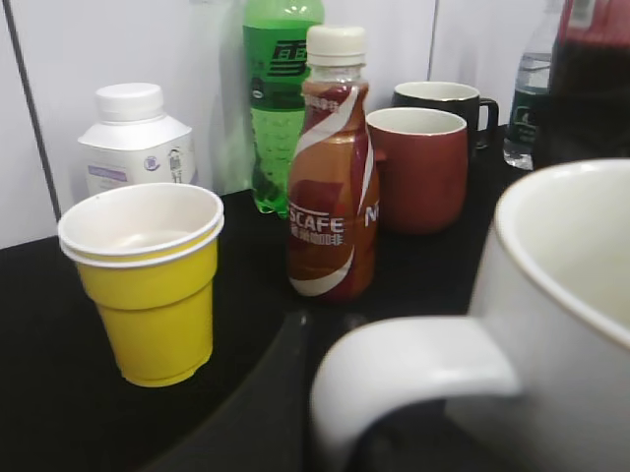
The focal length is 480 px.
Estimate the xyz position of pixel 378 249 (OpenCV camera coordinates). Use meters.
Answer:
(0.047, 0.022, 0.356)

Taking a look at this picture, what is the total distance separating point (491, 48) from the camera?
24.16 inches

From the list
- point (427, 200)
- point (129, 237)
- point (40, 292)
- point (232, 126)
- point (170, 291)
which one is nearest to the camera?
point (170, 291)

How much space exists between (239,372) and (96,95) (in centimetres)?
18.4

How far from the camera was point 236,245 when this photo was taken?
35.9 centimetres

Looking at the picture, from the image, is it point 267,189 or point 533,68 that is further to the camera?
point 533,68

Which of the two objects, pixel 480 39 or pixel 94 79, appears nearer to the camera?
pixel 94 79

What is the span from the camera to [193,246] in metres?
0.21

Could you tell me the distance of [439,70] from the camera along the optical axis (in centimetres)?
57.2

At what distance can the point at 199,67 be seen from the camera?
0.40m

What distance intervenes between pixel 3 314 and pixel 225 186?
20.9 cm

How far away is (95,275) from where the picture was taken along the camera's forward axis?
0.671 feet

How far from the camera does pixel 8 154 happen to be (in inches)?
13.43

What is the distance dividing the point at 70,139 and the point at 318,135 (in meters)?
0.21

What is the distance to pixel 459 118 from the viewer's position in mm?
380

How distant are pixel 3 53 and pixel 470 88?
0.39m

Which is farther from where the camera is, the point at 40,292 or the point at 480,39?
the point at 480,39

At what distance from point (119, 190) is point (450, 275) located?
0.21 meters

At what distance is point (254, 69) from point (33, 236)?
208 millimetres

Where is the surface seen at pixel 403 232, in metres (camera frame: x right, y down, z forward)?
(0.068, 0.010, 0.372)

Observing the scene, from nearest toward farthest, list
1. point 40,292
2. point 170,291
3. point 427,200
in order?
1. point 170,291
2. point 40,292
3. point 427,200

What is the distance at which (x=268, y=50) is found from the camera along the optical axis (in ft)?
1.15

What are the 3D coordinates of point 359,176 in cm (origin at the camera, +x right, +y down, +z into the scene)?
(2.5, -2.4, 26.9)
